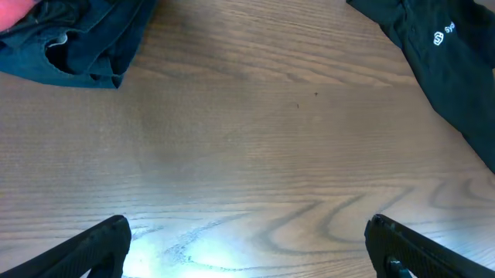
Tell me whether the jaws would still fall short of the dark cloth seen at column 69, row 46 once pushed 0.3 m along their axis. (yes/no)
no
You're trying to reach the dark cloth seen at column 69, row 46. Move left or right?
Hmm, left.
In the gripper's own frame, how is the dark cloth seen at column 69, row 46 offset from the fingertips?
Move the gripper 0.158 m to the left, 0.049 m up and 0.161 m forward.
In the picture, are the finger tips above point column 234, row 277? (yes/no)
Yes.
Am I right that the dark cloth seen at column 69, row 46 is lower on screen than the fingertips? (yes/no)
No.
